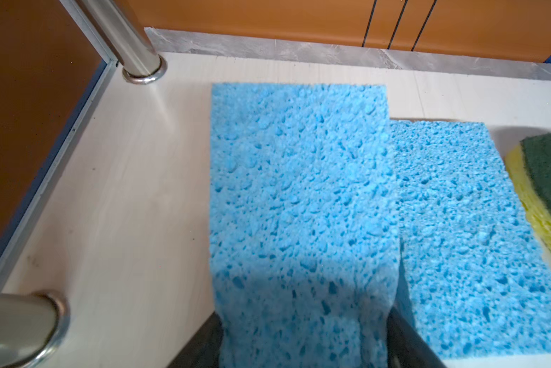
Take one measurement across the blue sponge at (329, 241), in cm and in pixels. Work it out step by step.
True size ≈ 7.1 cm
Edge pixels: (210, 241), (398, 241)
Apparent size = 398 - 210 = 188 px
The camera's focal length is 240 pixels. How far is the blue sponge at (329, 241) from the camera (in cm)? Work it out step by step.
Distance from the camera = focal length · true size / apparent size = 240 · 7.1 / 188 = 9.1 cm
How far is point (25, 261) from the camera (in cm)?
11.9
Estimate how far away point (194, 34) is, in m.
0.304
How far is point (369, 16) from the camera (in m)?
0.309
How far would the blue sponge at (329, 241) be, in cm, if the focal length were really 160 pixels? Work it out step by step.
Distance from the camera = focal length · true size / apparent size = 160 · 7.1 / 188 = 6.0 cm
